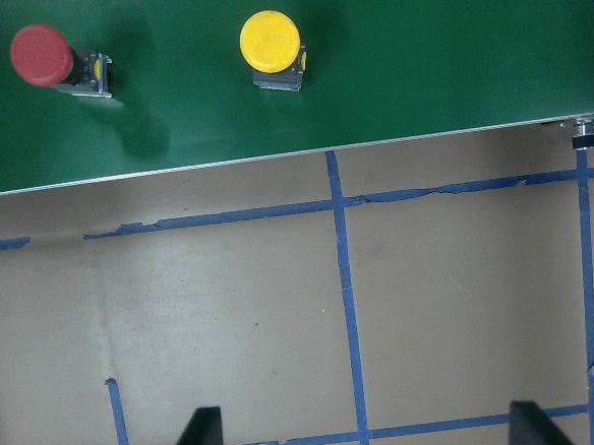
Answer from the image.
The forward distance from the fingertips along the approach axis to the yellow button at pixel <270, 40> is 17.8 cm.
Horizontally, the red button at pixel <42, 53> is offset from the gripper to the left.
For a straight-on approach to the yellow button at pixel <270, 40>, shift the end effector 5.1 cm to the left and 17.6 cm up.
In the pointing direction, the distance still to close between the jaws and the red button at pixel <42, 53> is 16.4 cm.
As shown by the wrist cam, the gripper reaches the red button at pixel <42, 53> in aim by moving up.
